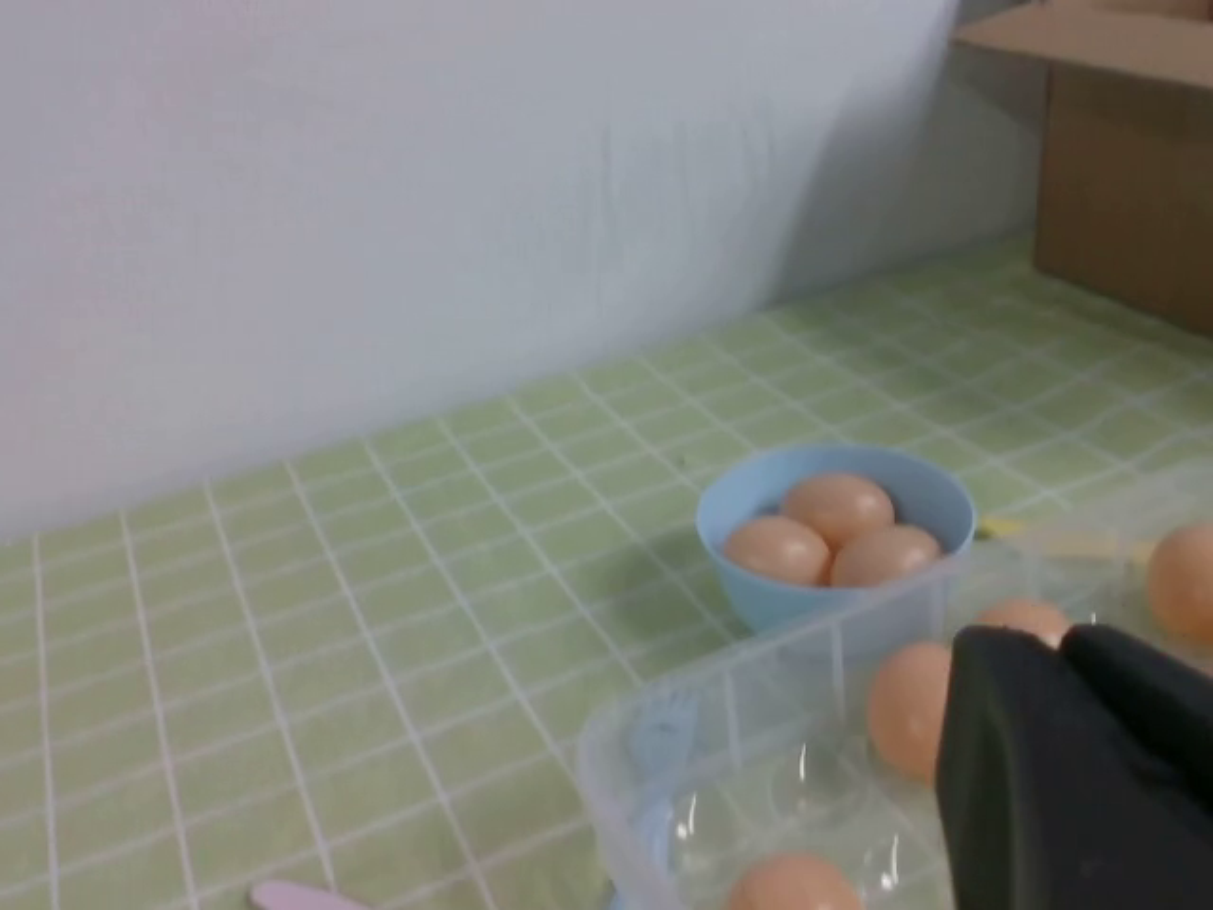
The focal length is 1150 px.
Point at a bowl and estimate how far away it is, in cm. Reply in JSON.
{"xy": [933, 501], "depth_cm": 54.1}
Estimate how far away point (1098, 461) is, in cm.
62.2
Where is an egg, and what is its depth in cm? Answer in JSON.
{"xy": [844, 507], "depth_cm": 53.6}
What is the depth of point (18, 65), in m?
0.587
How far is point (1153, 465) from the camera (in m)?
0.610
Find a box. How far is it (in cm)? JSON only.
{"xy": [1126, 165], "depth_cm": 75.1}
